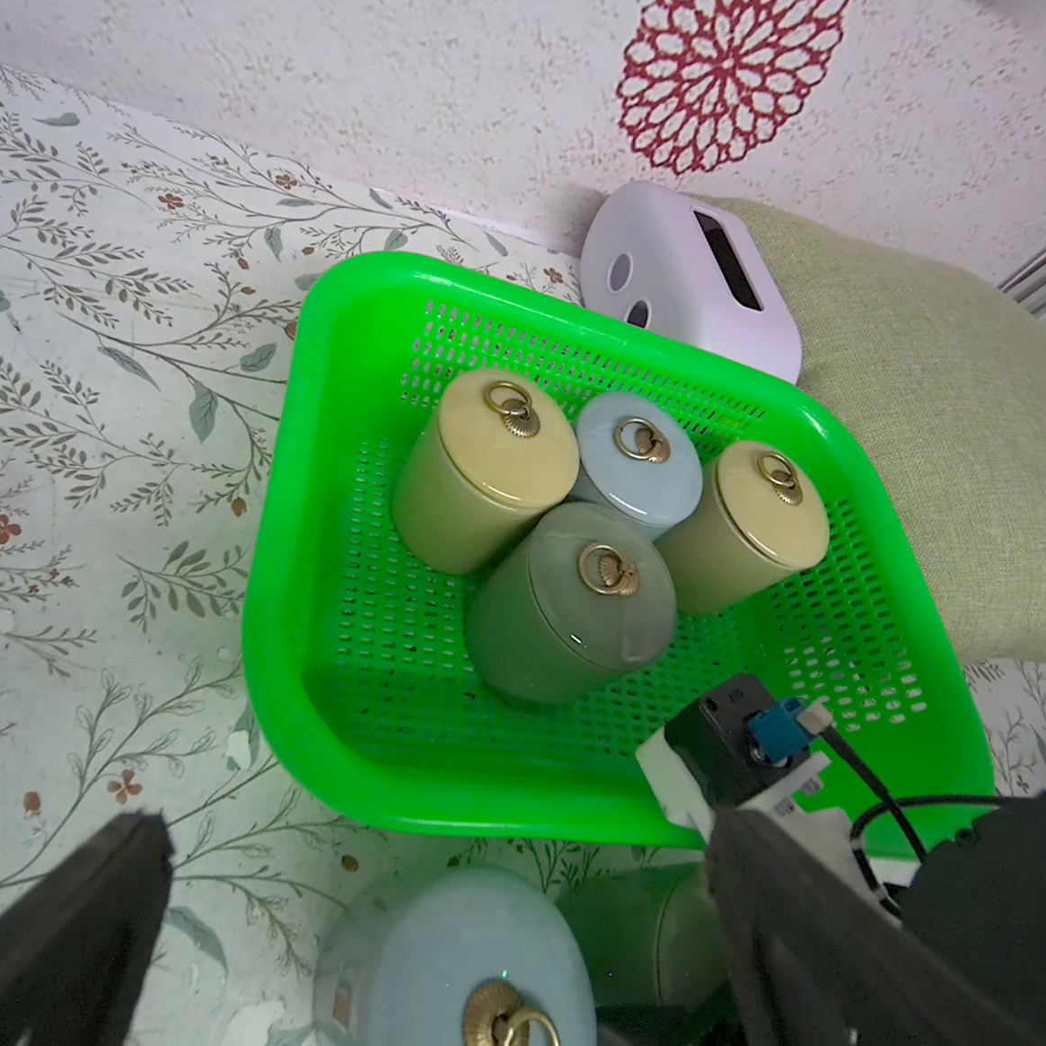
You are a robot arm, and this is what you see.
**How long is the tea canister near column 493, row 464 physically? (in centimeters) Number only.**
11.0

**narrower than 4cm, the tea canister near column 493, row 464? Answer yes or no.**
No

